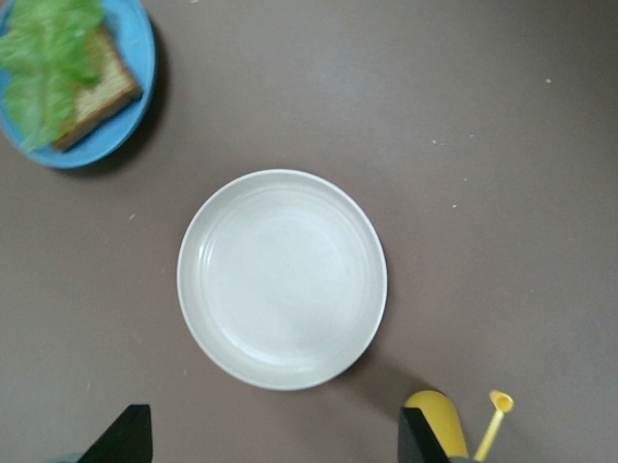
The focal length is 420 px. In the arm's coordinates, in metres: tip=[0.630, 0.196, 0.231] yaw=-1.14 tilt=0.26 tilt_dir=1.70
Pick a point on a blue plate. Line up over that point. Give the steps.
Blue plate: at (128, 24)
Spot straight below the gripper: (352, 319)
Gap right in the picture ≈ -0.220 m
Gap up in the picture ≈ 0.289 m
Picture right, in the arm's axes = (cos(yaw), sin(yaw)) = (cos(-1.14), sin(-1.14)) = (0.418, -0.909)
Picture up, in the arm's axes = (-sin(yaw), cos(yaw)) = (0.909, 0.418)
Move = gap right · picture right + gap up · picture up = -0.220 · (0.418, -0.909) + 0.289 · (0.909, 0.418) = (0.171, 0.321) m
Goal = tip + move = (0.630, 0.196) + (0.171, 0.321) = (0.801, 0.517) m
Length of the move = √(0.171² + 0.321²) = 0.364 m
Lined up before the move (within 0.02 m)? 0.364 ≥ 0.02, so no
